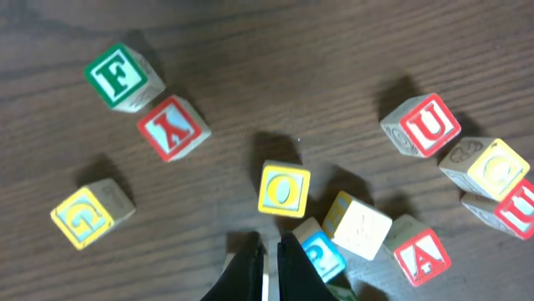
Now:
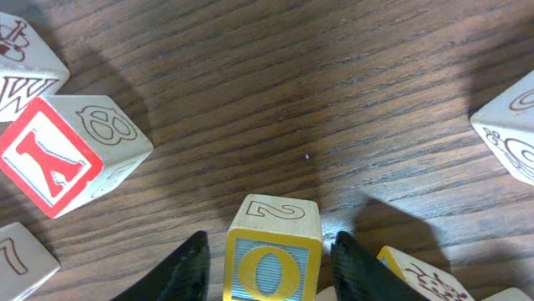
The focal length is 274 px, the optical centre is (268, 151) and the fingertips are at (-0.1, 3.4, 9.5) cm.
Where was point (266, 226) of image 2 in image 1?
[282, 166]
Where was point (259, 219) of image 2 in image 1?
[277, 163]
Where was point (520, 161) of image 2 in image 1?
[399, 141]
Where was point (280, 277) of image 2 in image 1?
[288, 192]
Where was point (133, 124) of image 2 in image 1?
[201, 118]
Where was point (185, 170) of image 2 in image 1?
[229, 146]
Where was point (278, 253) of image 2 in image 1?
[288, 179]
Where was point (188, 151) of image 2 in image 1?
[232, 135]
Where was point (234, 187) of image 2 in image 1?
[257, 156]
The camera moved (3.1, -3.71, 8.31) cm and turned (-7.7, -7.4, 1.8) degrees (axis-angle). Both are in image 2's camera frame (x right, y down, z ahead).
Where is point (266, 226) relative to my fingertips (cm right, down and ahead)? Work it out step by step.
Same point in image 1: (282, 166)
Lens distortion: small
With the camera's turn undone = (282, 166) rotated by (7.7, 7.4, -1.8) degrees = (318, 128)
Shift in y = 128 - 226 = -98 px
Pixels from centre = 128 - 151 = -23 px
Depth = (focal length · move down - pixels from centre · move ahead) / shift = (274 · (-3.71) - (-23) · 8.31) / (-98) = (-1016.54 - (-191.13)) / (-98) = -825.41 / (-98) = 8.4 cm
Right of the camera = (x - centre x) · depth / focal length = (266 - 268) · 8.4 / 274 = -0.1 cm
Down from the camera = (y - centre y) · depth / focal length = (226 - 151) · 8.4 / 274 = 2.3 cm
Offset = (right, down, depth) - fingertips = (-0.1, 2.3, 8.4) - (-0.1, 3.4, 9.5) = (0.0, -1.1, -1.1) cm
Between the fingers? maybe
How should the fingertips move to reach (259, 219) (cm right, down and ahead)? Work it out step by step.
Same point in image 1: (277, 163)
Lens distortion: small
With the camera's turn undone = (277, 163) rotated by (7.7, 7.4, -1.8) degrees = (313, 125)
Shift in y = 125 - 219 = -94 px
Pixels from centre = 125 - 151 = -26 px
Depth = (focal length · move down - pixels from centre · move ahead) / shift = (274 · (-3.71) - (-26) · 8.31) / (-94) = (-1016.54 - (-216.06)) / (-94) = -800.48 / (-94) = 8.5 cm
Right of the camera = (x - centre x) · depth / focal length = (259 - 268) · 8.5 / 274 = -0.3 cm
Down from the camera = (y - centre y) · depth / focal length = (219 - 151) · 8.5 / 274 = 2.1 cm
Offset = (right, down, depth) - fingertips = (-0.3, 2.1, 8.5) - (-0.1, 3.4, 9.5) = (-0.2, -1.3, -1.0) cm
Between the fingers? maybe
